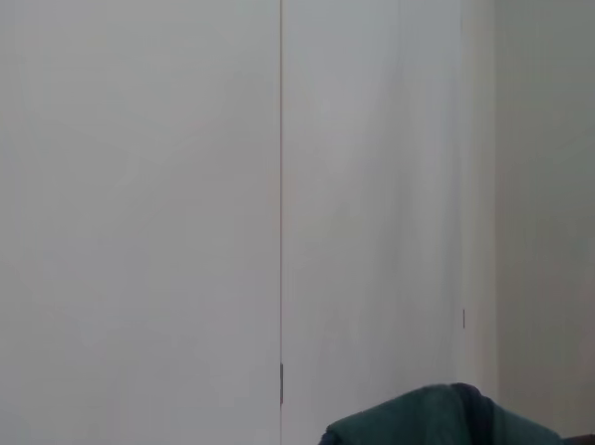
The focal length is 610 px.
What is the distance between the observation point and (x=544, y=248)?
1.512 meters

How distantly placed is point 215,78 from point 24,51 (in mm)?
197

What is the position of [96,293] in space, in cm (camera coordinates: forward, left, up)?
(43.2, 14.3, -5.0)

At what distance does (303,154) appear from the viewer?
69.3 cm

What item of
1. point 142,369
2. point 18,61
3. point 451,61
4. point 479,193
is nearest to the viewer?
point 18,61

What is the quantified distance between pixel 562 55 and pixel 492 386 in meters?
0.834

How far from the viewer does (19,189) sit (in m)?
0.382

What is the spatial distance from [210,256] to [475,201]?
3.178ft

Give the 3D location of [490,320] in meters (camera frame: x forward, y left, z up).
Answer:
(1.482, -0.467, -0.237)

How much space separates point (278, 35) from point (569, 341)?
1.160 m

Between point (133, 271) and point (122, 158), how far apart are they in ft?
0.281

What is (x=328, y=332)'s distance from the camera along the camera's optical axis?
2.421 feet

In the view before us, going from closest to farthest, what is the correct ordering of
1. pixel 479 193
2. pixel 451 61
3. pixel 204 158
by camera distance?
pixel 204 158 → pixel 451 61 → pixel 479 193

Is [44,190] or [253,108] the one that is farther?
[253,108]

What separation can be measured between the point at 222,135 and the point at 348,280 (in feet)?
0.997

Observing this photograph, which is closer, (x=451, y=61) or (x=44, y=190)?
(x=44, y=190)

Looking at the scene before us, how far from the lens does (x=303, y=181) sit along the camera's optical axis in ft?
2.270

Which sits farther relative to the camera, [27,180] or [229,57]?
[229,57]

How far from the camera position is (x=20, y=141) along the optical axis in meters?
0.383

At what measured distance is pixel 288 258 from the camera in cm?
66.0

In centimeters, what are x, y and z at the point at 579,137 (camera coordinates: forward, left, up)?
(148.9, -68.1, 20.5)

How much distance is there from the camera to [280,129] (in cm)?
65.2

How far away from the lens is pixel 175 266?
0.503 meters
